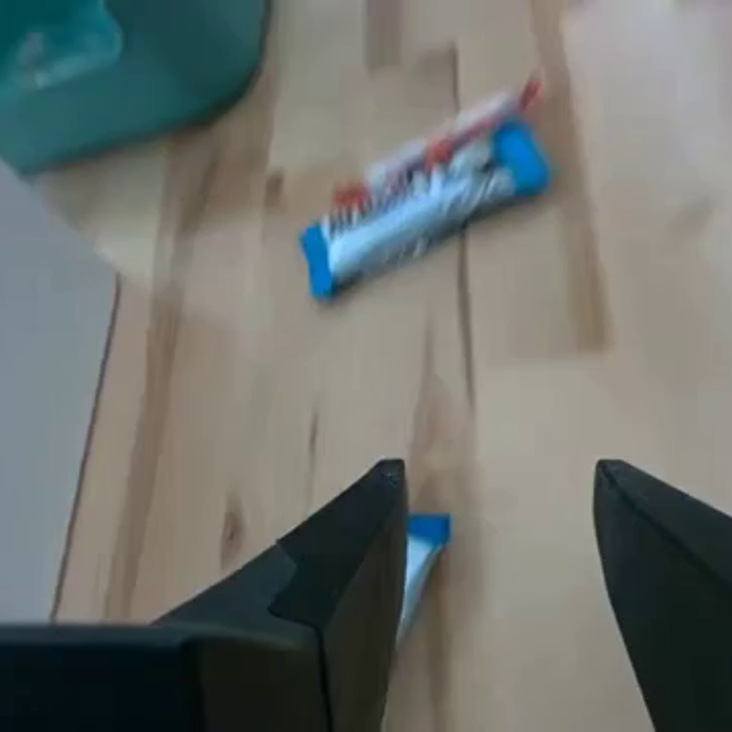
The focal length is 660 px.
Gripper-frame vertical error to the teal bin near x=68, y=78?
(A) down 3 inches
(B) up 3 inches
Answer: B
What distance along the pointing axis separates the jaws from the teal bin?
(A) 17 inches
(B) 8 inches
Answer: B
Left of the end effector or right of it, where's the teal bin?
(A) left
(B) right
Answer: A
